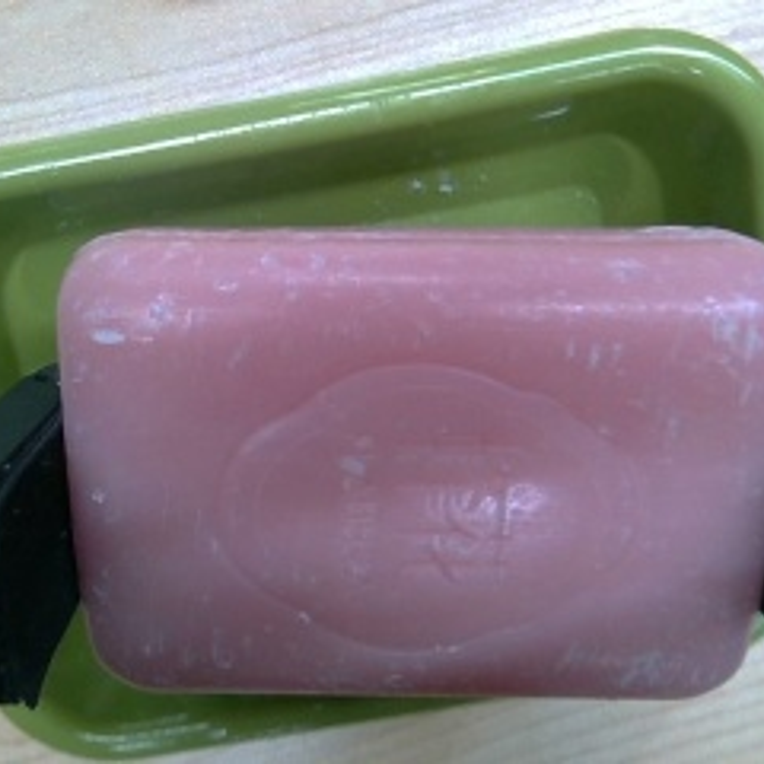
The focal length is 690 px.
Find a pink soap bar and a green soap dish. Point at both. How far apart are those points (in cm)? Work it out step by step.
Pink soap bar: pixel (428, 437), depth ≈ 6.7 cm
Green soap dish: pixel (612, 132), depth ≈ 10.5 cm
Gap in the image plane ≈ 5.5 cm
Depth gap = 10.5 − 6.7 = 3.8 cm
Total distance = √(gap in the image plane² + depth gap²) = √(5.5² + 3.8²) = 6.7 cm
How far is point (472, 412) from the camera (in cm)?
6.5
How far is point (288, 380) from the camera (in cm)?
6.5
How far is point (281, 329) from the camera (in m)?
0.06
